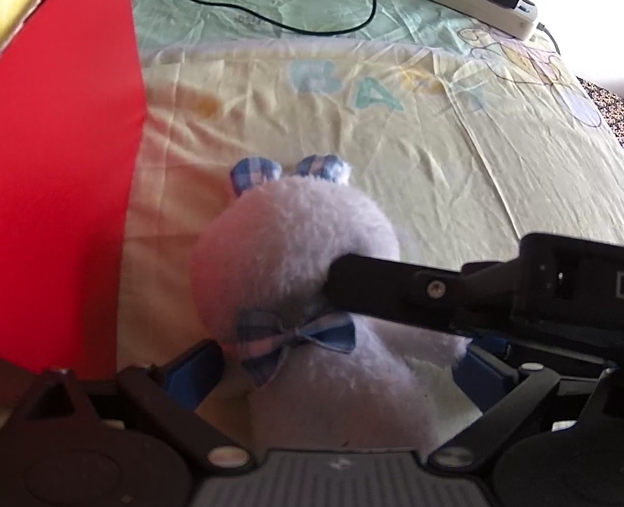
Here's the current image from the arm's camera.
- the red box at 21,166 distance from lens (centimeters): 8.5
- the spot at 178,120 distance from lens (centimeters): 22.7
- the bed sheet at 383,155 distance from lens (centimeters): 23.0
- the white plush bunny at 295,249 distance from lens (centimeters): 12.0
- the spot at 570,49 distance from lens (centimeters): 56.2
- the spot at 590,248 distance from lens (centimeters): 6.3
